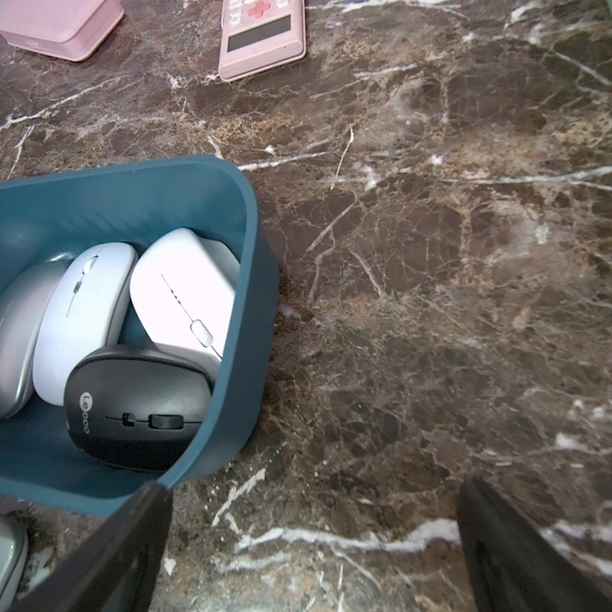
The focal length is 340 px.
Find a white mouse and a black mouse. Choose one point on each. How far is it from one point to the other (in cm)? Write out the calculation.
White mouse: at (89, 300), depth ~ 22.8 cm
Black mouse: at (136, 393), depth ~ 17.5 cm
Difference in the image plane ~ 7.4 cm
Depth difference = 22.8 - 17.5 = 5.3 cm
Distance = sqrt(difference in the image plane**2 + depth difference**2) = sqrt(7.4**2 + 5.3**2) = 9.1 cm
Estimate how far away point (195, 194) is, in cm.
20.9
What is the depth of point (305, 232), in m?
0.232
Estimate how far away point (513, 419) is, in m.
0.162
